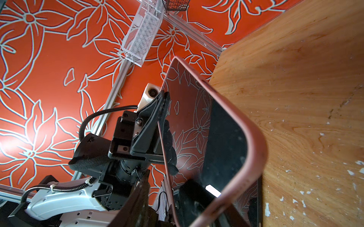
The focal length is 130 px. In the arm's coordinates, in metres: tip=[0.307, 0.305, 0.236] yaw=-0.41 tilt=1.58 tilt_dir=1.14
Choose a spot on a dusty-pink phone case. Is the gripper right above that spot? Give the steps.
Dusty-pink phone case: pixel (256, 150)
Spot straight below the gripper: (176, 182)
Error right in the picture ≈ 0.061 m
Error up in the picture ≈ -0.028 m, ignoring height (the point only appears above the landing spot because of the viewpoint)
Picture right, in the arm's axes = (cos(yaw), sin(yaw)) = (cos(-0.41), sin(-0.41)) = (0.917, -0.399)
Picture up, in the arm's axes = (-sin(yaw), cos(yaw)) = (0.399, 0.917)
Move = error right · picture right + error up · picture up = 0.061 · (0.917, -0.399) + (-0.028) · (0.399, 0.917) = (0.045, -0.050) m
New position = tip + move = (0.307, 0.305) + (0.045, -0.050) = (0.352, 0.255) m
Length of the move = √(0.045² + (-0.050)²) = 0.067 m
Lined up (within 0.02 m)? 0.067 ≥ 0.02, so no
